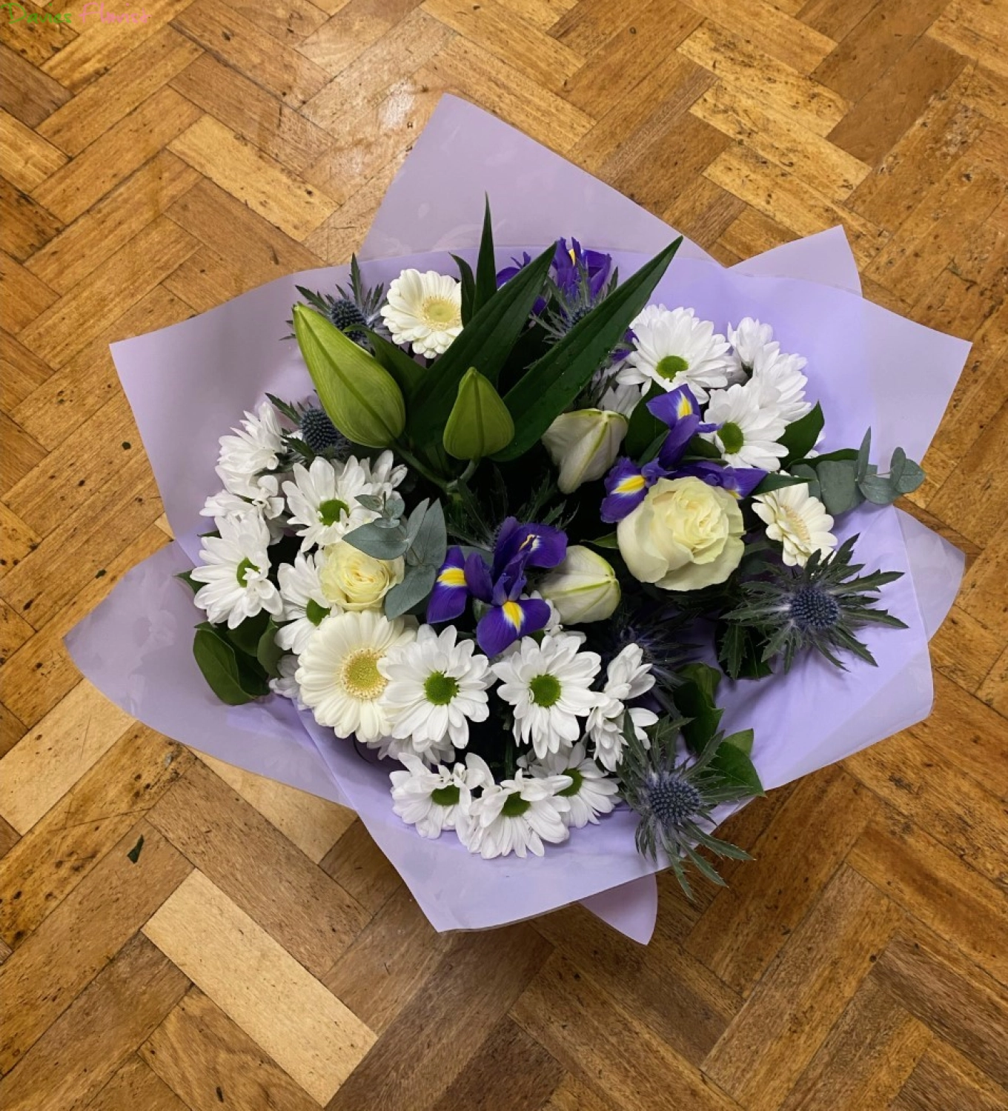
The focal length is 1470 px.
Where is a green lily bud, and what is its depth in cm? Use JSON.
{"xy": [350, 382], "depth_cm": 71.8}
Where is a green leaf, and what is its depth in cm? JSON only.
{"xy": [578, 355], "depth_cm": 74.0}
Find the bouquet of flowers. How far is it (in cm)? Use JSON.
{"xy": [534, 531], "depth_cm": 72.3}
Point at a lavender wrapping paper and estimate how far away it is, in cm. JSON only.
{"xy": [527, 217], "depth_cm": 85.4}
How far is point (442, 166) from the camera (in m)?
0.843
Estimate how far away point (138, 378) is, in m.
0.809
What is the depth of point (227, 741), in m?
0.797
